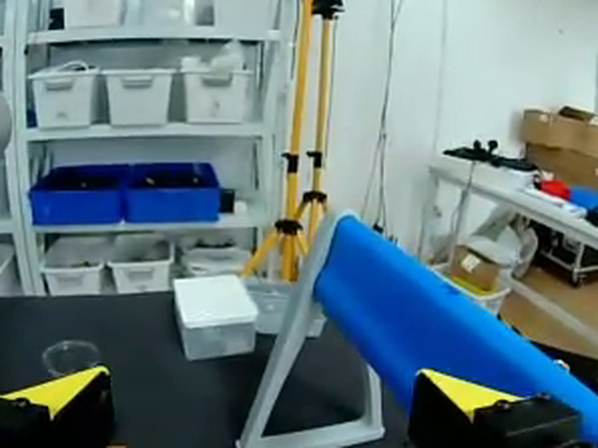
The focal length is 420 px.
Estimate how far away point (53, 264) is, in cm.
187.9
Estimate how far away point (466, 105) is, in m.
2.673
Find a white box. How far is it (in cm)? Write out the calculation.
Location: (213, 308)
Opposite edges: (178, 321), (258, 313)
Size in the image = √((258 - 178)² + (321 - 313)²) = 80 px
Physical size ≈ 10.9 cm
Depth = focal length · physical size / size in the image = 420 · 10.9 / 80 = 57.2 cm
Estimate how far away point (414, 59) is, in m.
2.471
